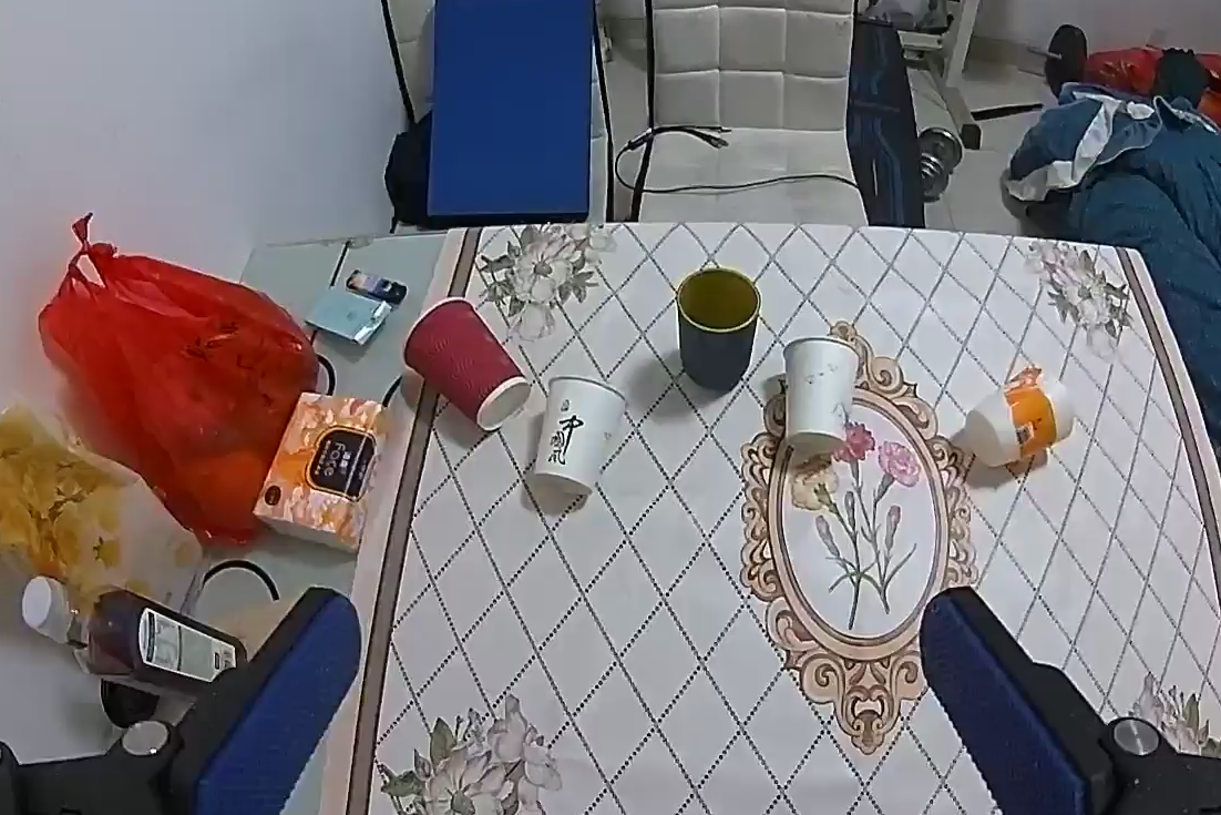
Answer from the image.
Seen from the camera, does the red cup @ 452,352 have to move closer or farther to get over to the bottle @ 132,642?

Closer.

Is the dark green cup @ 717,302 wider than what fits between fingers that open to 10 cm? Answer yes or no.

No.

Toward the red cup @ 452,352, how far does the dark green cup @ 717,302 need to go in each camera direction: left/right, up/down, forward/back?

Left 24.0 cm / down 4.5 cm / back 0.6 cm.

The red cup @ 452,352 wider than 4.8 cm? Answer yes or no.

Yes.

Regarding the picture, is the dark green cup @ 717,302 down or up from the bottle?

Up.

